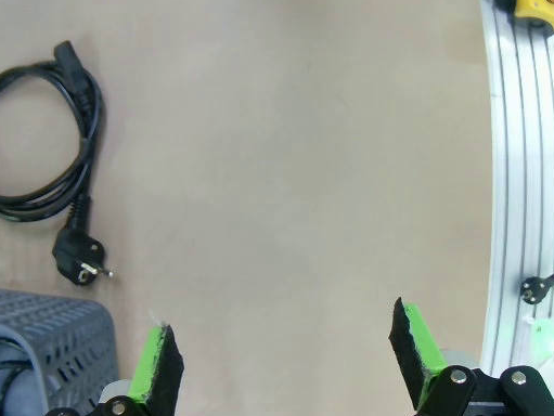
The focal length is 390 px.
Could you tell me how far apart the spot at (220, 142) and the spot at (222, 119) really are? Roughly is fine.
Answer:
Close to 0.02 meters.
Distance from camera to the spot at (220, 142): does it exceed 0.2 meters?
Answer:
Yes.
distance from camera to the spot at (312, 378)? Roughly is fine.
Answer:
0.29 meters, roughly.
distance camera the spot at (296, 229)
Roughly is fine.
Answer:
Somewhere near 0.29 meters.
Range to the spot at (100, 174)? Roughly is fine.
Answer:
Maybe 0.29 meters.
